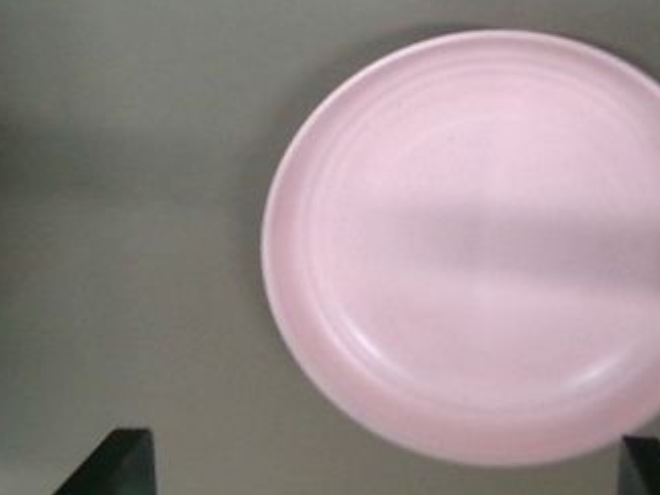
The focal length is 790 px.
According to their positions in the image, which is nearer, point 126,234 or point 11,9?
point 11,9

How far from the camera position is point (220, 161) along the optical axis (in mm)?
356

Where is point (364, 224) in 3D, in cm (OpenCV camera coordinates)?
(1.6, -1.1, 35.3)

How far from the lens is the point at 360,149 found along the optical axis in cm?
33.8

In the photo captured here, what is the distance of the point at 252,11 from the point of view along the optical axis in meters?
0.325

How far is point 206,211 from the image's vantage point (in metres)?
0.367

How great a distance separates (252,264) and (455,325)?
0.322 ft

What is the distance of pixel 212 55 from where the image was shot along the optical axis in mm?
336

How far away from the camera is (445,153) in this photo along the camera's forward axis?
0.333m

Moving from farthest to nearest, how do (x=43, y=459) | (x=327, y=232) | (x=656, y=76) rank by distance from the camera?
1. (x=43, y=459)
2. (x=327, y=232)
3. (x=656, y=76)

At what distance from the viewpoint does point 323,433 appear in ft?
1.330

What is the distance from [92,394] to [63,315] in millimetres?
45

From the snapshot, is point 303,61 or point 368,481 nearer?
point 303,61

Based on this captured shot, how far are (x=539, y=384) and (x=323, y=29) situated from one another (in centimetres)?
19.1

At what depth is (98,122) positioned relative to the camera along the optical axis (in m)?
0.358

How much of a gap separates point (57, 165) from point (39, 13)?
0.068m

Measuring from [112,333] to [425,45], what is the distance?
0.690 ft

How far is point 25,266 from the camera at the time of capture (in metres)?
0.395

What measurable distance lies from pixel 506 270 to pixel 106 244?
0.607ft

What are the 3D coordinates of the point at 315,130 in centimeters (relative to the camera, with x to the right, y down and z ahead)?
(-0.5, -4.9, 33.0)

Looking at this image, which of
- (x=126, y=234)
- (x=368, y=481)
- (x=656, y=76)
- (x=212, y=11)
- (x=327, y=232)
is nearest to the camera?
(x=656, y=76)

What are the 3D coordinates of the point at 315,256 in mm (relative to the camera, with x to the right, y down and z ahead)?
(-6, 4, 358)

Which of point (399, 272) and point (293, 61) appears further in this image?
point (399, 272)
